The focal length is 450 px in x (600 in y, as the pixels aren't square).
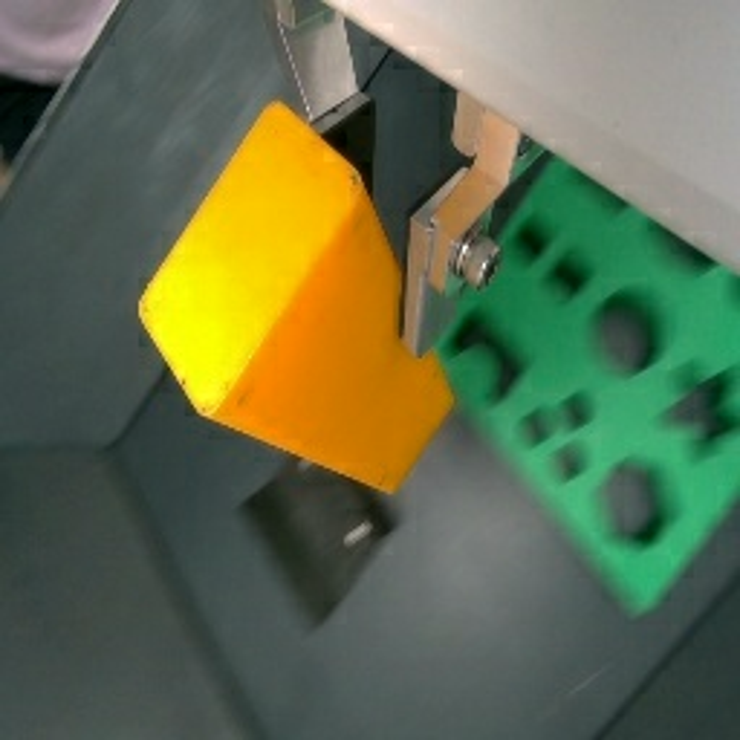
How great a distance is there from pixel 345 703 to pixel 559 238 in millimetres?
385

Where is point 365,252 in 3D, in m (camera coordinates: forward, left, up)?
(0.120, -0.001, 0.023)

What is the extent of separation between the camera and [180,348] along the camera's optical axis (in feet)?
0.373

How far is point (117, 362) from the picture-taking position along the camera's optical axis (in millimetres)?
527

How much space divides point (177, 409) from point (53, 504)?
158 mm

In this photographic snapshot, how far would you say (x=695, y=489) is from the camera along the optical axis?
33.4cm

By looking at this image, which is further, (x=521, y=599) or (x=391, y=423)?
(x=521, y=599)

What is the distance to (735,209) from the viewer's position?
5.6 centimetres

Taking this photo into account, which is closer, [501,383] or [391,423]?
[391,423]

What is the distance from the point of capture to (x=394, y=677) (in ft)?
1.416

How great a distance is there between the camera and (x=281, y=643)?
0.469 m

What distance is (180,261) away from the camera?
118 millimetres

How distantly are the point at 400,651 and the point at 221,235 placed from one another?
0.399 m

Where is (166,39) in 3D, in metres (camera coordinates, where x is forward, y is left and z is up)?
(0.450, 0.197, 0.251)

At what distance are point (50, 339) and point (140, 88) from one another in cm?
23.3

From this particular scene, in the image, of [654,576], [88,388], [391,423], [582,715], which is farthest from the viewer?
[88,388]

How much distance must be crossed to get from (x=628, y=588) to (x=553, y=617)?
7.7 cm

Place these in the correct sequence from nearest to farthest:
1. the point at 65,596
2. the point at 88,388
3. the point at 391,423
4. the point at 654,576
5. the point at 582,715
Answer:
the point at 391,423 < the point at 654,576 < the point at 582,715 < the point at 65,596 < the point at 88,388

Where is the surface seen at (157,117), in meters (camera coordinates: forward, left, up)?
(0.468, 0.213, 0.199)

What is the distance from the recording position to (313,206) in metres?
0.110

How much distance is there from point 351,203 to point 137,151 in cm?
45.6

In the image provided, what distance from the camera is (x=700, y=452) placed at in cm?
35.0

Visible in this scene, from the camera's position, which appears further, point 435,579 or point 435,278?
point 435,579
